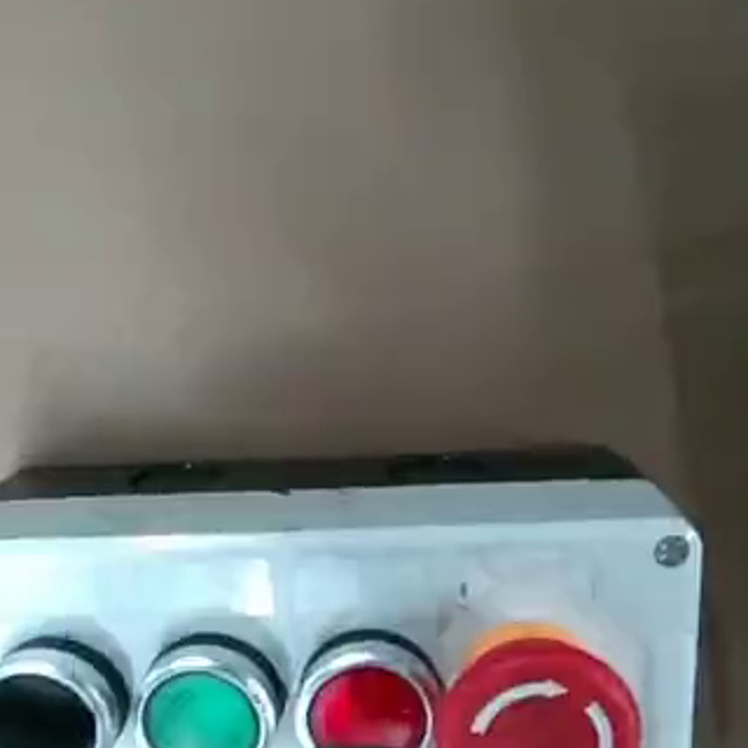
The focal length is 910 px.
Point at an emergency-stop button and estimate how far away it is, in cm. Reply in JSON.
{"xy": [538, 721], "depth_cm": 16.8}
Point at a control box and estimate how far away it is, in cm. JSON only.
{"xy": [134, 641], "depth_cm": 18.8}
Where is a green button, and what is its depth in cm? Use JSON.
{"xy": [202, 728], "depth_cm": 18.1}
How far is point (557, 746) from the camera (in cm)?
16.9
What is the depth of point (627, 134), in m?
0.222
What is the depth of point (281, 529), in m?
0.185
